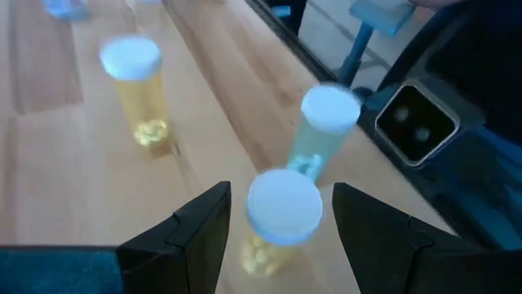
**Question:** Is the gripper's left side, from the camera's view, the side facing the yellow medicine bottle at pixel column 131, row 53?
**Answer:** yes

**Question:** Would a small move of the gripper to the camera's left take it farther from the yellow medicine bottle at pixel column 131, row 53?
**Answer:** no

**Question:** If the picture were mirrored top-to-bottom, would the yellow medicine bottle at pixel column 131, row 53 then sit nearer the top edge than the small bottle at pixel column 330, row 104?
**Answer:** no

